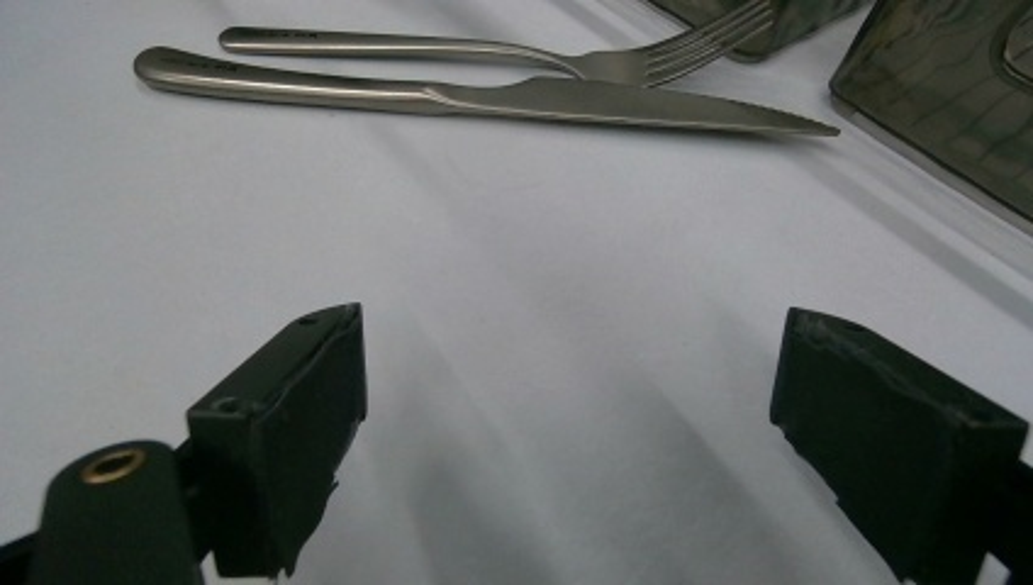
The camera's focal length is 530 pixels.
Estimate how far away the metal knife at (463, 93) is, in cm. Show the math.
Physical size: about 22.4 cm
Edge pixels: (134, 68), (819, 122)
Size in the image = sqrt((819 - 134)^2 + (122 - 68)^2) = 687 px
Distance = focal length * physical size / size in the image = 530 * 22.4 / 687 = 17.3 cm
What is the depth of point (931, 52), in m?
0.146
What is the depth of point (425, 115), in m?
0.174
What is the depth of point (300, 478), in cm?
6.6
